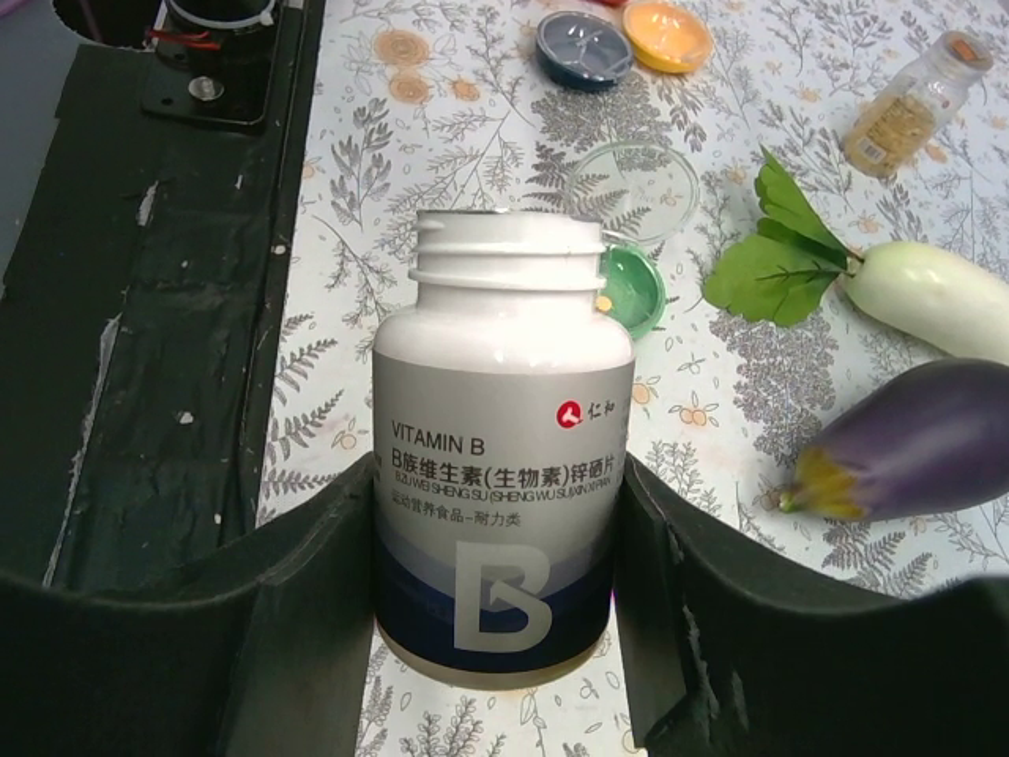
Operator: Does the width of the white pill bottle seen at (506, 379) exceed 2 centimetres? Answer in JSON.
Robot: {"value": true}
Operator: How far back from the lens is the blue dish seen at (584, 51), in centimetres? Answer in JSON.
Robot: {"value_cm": 45.2}
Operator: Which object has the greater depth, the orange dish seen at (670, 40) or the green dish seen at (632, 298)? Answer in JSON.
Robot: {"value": "orange dish"}
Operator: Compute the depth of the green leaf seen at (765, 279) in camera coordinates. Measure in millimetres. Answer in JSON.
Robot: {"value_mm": 398}
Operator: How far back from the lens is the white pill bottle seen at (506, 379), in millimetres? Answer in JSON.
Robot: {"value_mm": 98}
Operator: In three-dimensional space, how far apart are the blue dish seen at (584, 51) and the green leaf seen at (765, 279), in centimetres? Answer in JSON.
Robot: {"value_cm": 21.6}
